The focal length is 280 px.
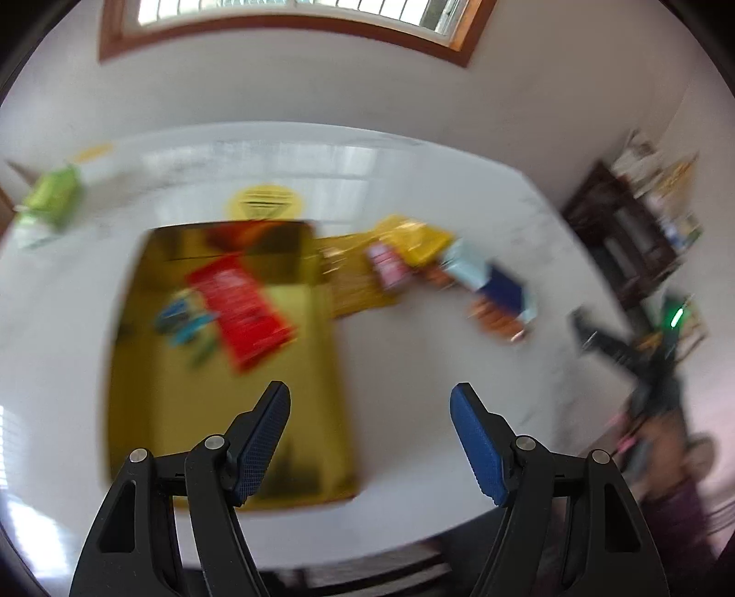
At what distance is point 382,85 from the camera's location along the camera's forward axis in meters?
0.89

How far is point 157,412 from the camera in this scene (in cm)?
17.2

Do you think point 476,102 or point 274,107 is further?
point 476,102

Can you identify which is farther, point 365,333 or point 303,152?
point 303,152

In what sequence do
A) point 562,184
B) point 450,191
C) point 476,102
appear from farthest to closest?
1. point 562,184
2. point 476,102
3. point 450,191

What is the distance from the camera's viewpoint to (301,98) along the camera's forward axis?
2.821ft

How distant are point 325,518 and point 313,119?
124.9cm

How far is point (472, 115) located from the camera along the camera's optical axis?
1076 mm

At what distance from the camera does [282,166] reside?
0.39 meters

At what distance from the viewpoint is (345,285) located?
10.80 inches

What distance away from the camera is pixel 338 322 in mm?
266

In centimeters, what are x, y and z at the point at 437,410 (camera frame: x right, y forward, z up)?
(6.3, 24.2, -9.1)

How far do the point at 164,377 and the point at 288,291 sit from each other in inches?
5.68

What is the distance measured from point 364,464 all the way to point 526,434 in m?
0.18

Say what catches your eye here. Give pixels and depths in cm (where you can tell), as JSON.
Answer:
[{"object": "bright red packet", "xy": [241, 308], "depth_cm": 22.9}, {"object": "round yellow sticker", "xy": [264, 202], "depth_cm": 33.3}, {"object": "orange packets", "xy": [496, 319], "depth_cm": 29.7}, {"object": "yellow bag", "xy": [414, 241], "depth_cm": 30.2}, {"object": "small teal packet", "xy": [193, 327], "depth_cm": 19.9}, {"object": "dark wooden shelf", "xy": [620, 244]}]

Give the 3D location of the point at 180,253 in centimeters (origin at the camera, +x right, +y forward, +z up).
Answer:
(-19.1, 23.7, 5.8)

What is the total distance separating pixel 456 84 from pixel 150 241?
1.34 m

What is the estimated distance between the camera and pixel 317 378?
0.23 meters
